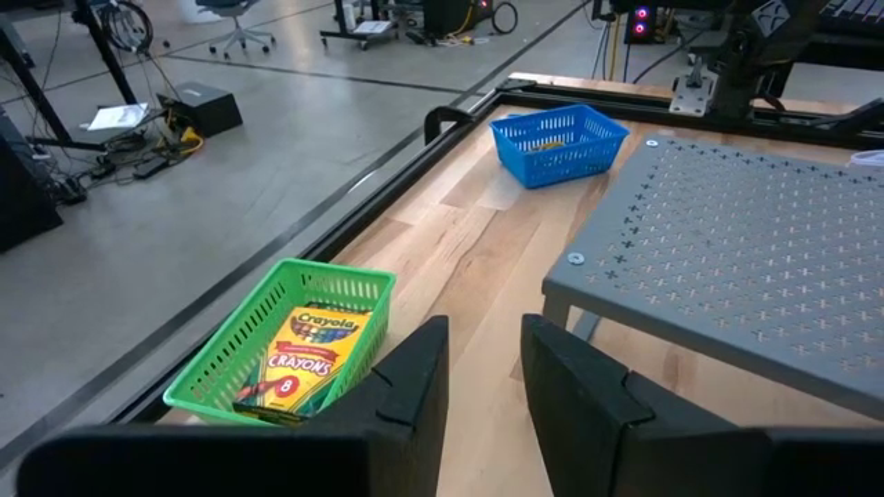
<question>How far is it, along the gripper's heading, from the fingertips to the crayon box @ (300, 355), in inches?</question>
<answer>7.9 in from the fingertips.</answer>
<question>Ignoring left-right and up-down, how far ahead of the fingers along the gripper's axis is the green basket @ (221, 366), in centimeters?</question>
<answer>It's 18.3 cm.</answer>
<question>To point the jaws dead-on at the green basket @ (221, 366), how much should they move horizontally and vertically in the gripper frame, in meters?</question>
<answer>It's 0.176 m left and 0.136 m down in the gripper's frame.</answer>
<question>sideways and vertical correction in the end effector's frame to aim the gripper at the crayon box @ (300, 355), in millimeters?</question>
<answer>To center the crayon box @ (300, 355) on the tool axis, the gripper moves 123 mm left and 137 mm down.</answer>
